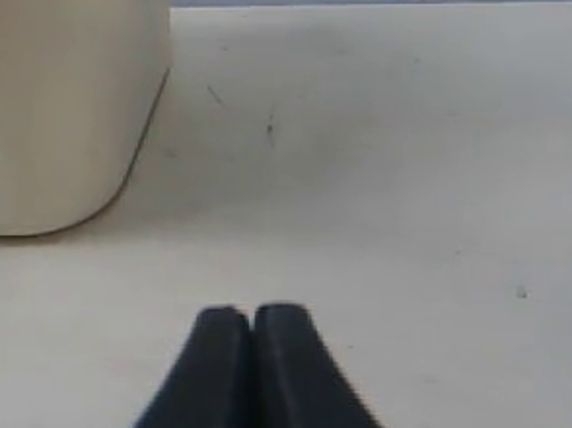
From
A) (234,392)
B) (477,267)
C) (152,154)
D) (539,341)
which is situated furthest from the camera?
(152,154)

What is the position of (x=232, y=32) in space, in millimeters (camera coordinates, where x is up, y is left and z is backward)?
(126, 37, -654)

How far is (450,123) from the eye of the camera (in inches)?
21.15

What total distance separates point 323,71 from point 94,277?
8.84 inches

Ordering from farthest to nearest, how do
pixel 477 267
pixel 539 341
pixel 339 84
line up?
1. pixel 339 84
2. pixel 477 267
3. pixel 539 341

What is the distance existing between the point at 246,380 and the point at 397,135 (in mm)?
441

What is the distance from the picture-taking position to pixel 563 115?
538mm

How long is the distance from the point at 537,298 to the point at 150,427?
1.144 ft

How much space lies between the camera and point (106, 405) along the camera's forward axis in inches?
14.97

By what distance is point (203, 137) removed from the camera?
540mm

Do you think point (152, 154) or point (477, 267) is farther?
point (152, 154)

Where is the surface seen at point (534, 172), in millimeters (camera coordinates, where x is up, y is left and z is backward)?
(22, -126, -494)

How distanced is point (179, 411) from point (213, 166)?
0.427 m

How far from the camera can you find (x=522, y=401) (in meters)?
0.372

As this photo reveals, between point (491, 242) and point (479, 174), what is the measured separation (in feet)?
0.187

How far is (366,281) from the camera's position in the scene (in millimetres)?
432

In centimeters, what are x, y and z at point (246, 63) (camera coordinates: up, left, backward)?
(9.8, 2.6, -61.4)

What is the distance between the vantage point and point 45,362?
40.0cm

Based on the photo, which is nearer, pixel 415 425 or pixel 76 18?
pixel 415 425

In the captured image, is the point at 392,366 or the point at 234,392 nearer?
the point at 234,392

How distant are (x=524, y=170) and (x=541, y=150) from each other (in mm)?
22

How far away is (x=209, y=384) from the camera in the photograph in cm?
9.6

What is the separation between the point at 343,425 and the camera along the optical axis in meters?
0.090
